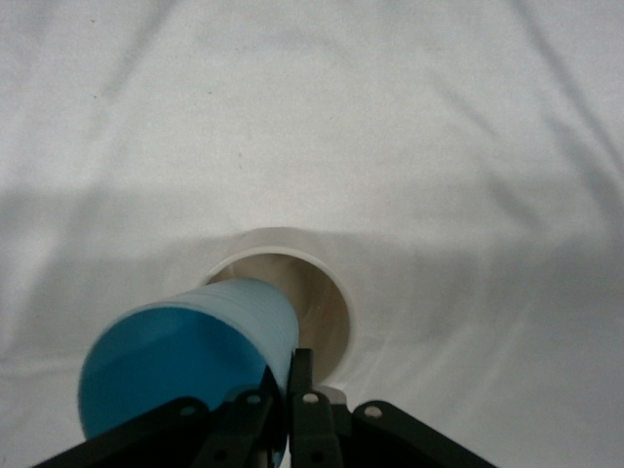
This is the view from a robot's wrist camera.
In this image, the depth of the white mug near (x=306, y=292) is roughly 28.9 cm.
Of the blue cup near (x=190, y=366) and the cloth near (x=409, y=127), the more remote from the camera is the cloth.
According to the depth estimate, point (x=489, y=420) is 32.5 cm from the camera.
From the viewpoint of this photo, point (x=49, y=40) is 24.8 cm away.
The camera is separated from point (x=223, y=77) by 26.0 cm.
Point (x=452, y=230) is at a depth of 29.1 cm.
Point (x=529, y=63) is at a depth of 27.0 cm.
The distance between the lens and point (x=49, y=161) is 26.3 cm.
